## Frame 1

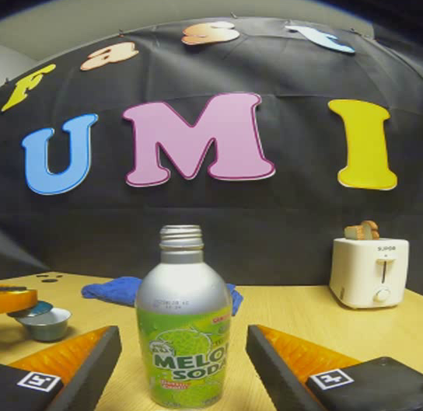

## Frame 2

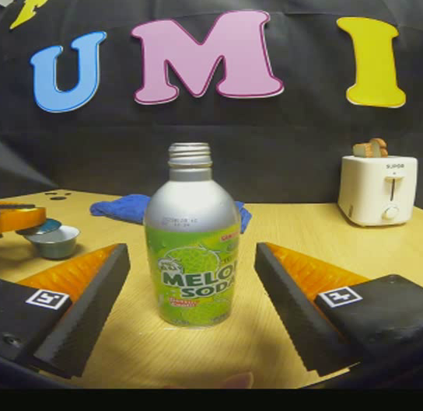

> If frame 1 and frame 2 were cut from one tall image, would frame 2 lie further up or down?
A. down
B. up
A
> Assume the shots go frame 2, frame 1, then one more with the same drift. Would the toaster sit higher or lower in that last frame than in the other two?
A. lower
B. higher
A
